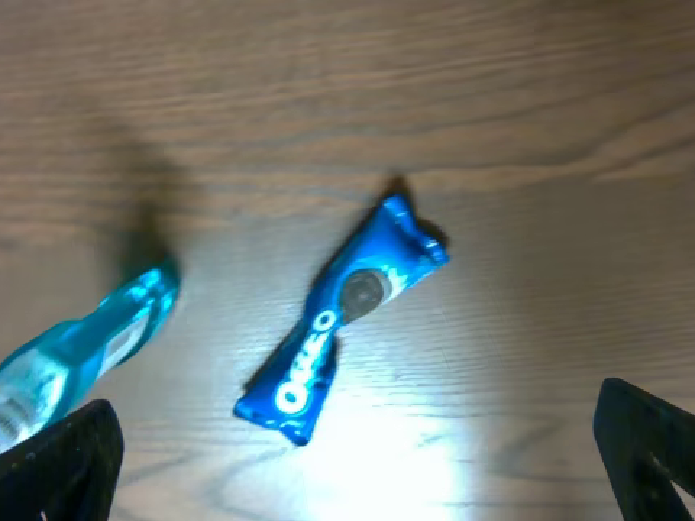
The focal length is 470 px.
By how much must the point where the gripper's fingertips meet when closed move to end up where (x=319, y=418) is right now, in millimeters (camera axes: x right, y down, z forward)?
(-21, 88, 269)

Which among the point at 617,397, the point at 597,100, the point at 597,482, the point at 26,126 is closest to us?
the point at 617,397

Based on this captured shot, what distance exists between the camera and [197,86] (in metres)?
0.311

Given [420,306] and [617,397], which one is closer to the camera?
[617,397]

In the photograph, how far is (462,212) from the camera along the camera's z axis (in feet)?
1.052

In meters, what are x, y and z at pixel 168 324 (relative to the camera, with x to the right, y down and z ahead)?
(-0.134, 0.048, 0.352)

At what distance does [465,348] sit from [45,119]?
1.108ft

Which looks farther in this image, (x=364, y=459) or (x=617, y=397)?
(x=364, y=459)

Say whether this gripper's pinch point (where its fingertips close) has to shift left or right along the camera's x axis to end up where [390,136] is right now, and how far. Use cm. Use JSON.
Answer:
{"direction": "right", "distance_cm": 2.9}

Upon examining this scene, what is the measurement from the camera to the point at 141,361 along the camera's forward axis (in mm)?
360

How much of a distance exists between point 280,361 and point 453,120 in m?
0.203

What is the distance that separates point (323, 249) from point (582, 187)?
180 millimetres

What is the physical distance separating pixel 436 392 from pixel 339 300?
0.117 meters

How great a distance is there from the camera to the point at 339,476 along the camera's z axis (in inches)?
14.75

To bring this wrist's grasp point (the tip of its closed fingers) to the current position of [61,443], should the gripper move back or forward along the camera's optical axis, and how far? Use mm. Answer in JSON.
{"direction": "back", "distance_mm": 19}

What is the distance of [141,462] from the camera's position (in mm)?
382

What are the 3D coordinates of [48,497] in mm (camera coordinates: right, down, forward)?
(-47, 37, 73)

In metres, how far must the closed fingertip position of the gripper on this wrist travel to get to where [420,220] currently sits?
0.242

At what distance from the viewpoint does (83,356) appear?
0.774ft

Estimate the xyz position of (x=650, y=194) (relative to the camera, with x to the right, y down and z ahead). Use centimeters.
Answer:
(20.2, -4.4, 31.1)

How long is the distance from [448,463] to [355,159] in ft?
0.798

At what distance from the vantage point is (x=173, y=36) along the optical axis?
0.305 m

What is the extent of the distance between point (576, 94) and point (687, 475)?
28.6 cm

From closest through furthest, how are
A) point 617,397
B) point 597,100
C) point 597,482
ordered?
point 617,397 < point 597,100 < point 597,482

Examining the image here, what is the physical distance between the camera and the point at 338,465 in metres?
0.372

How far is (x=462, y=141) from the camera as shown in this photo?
0.310 metres

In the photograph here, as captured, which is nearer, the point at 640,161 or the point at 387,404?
the point at 640,161
